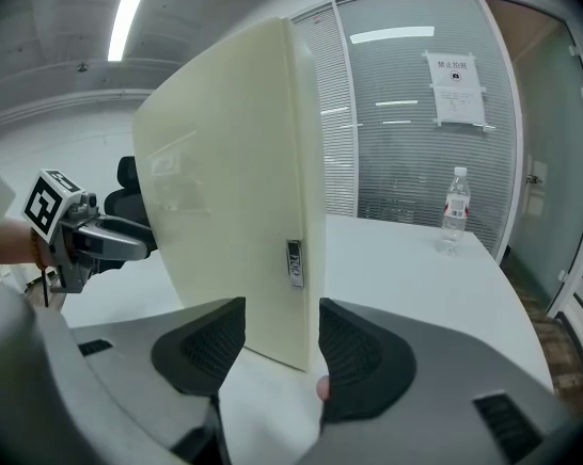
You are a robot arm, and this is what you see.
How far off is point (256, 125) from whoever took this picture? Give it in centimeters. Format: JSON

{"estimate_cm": 8.4}

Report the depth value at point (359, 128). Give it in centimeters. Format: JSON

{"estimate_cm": 91.4}

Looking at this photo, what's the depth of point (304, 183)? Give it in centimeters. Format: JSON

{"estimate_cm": 10.5}

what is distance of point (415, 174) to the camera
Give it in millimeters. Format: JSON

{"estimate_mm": 829}

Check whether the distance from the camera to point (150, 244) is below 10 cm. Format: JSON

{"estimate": false}

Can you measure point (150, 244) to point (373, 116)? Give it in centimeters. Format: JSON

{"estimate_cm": 123.7}

